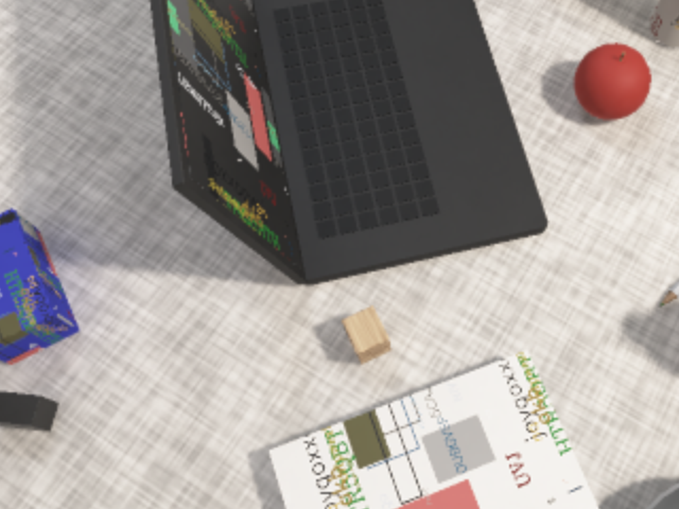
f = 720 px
Please estimate how far the box seen at (x=9, y=287) lies from the point at (x=349, y=211). Use cm. Reply in plain English.
Straight-line distance, the box seen at (x=9, y=287) to the point at (x=349, y=211): 28.1 centimeters.
Range to the point at (x=438, y=64)? Use cm. Reply in plain English.
Relative to the camera, the point at (x=438, y=64) sits at a depth of 71.2 centimeters.
what is distance of the point at (x=423, y=34) to the camera
Use cm. Reply in plain English.
Seen from the camera, the point at (x=423, y=34) lies at a depth of 72.8 centimeters.
